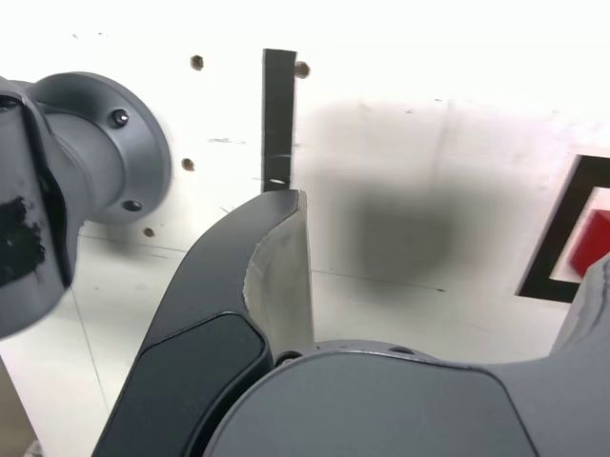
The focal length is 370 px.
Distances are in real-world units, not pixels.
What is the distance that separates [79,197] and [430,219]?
0.701ft

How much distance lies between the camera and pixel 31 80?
243 millimetres

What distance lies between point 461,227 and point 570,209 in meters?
0.066

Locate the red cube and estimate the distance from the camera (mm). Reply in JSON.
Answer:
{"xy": [592, 244], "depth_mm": 242}

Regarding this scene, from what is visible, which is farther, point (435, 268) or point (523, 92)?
point (435, 268)

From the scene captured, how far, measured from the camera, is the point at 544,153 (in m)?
0.220

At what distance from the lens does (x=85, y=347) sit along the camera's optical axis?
14.49 inches

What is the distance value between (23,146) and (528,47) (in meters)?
0.253

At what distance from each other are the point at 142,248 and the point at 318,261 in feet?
0.465

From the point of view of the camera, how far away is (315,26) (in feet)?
0.673

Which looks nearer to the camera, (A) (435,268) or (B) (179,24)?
(B) (179,24)

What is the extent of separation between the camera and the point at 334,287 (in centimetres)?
28.8

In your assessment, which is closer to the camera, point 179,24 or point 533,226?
point 179,24

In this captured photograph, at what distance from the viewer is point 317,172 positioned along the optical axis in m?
0.246

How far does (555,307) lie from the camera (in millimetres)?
270

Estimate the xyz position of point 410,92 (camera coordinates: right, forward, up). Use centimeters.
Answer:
(6.3, 21.5, 7.9)

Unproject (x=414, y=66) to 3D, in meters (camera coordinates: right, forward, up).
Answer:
(0.063, 0.208, 0.092)

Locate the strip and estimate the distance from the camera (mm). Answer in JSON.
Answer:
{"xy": [278, 114], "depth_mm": 231}

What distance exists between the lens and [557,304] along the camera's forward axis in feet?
0.879
